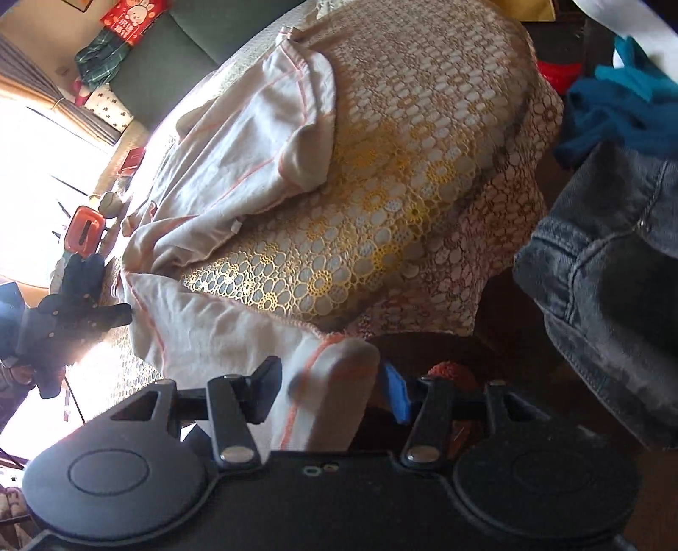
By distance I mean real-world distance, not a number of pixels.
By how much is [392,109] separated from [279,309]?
0.623 feet

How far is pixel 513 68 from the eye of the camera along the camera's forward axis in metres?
0.175

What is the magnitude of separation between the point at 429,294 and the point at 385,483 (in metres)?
0.176

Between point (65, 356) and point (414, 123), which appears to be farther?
point (65, 356)

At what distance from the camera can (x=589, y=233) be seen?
102mm

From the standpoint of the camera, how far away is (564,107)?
164mm

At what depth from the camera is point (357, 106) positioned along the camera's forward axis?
0.264m

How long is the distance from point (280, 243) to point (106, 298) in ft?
1.872

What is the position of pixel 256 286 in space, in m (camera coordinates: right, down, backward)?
(-0.062, -0.003, -0.251)

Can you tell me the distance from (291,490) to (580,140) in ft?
0.783

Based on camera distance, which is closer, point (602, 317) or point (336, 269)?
point (602, 317)

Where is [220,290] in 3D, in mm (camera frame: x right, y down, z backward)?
(-105, 0, -282)

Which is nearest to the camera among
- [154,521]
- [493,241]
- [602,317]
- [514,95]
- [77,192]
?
[154,521]

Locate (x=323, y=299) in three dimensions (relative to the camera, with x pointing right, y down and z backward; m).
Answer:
(-0.006, 0.006, -0.207)

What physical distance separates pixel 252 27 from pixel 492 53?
1435 mm

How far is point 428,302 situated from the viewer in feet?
0.720

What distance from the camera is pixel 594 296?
95 mm

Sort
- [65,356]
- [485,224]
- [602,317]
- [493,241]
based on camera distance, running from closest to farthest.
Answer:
[602,317]
[485,224]
[493,241]
[65,356]

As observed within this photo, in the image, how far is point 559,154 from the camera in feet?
0.535

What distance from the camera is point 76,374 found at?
2.049 feet

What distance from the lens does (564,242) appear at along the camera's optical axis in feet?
0.359

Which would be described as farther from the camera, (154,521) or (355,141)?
(355,141)

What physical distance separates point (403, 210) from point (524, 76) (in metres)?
0.163
